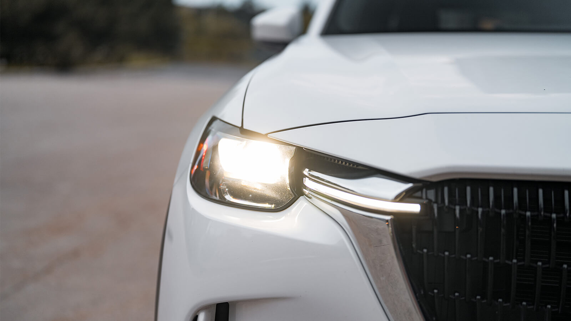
Depth of the headlight lens from the viewer (metres)?
1.67 m
How big is the chrome headlight trim at (356, 199) along its longest side (metres)?
0.28 m
Quick one: depth of the chrome headlight trim at (356, 199) (metres)?
1.53 m
Any idea how wide the side mirror is (metres)?
0.26 m
Quick one: the side mirror or the headlight housing at (288, 174), which is farther out from the camera?
the side mirror
